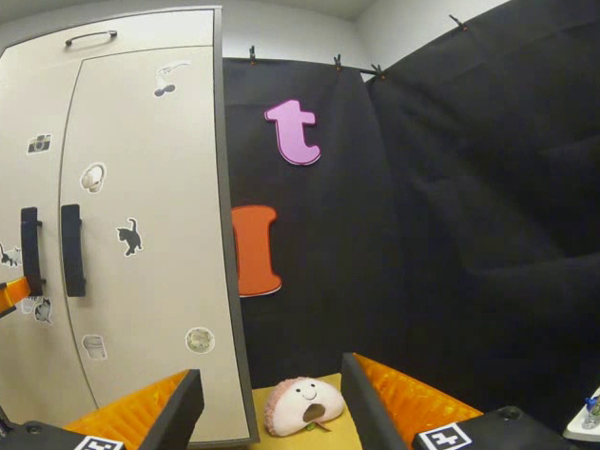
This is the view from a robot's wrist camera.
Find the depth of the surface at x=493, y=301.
It's roughly 73.0 centimeters from the lens.
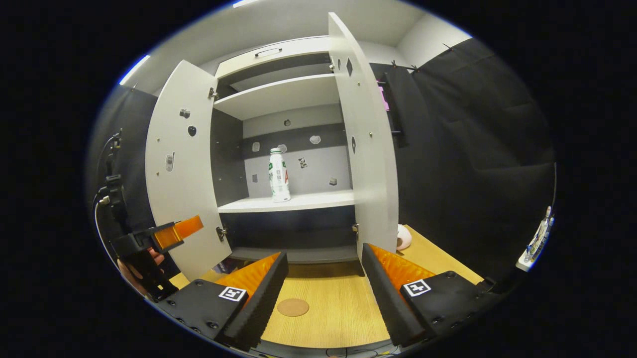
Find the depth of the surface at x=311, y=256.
It's roughly 49.1 centimeters from the lens.
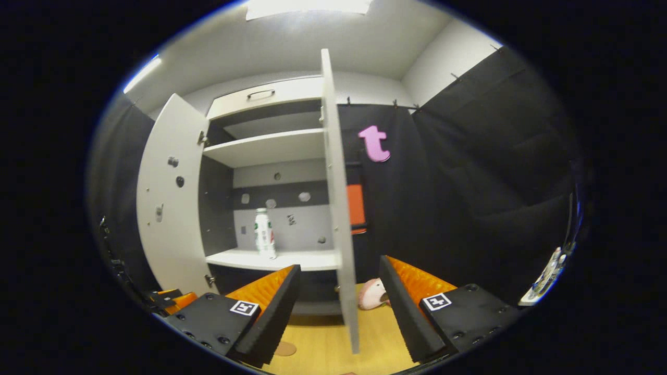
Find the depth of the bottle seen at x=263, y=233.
It's roughly 53.4 centimeters from the lens.
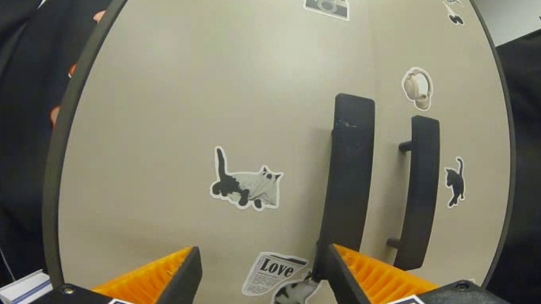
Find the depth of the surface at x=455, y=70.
It's roughly 21.6 centimeters from the lens.
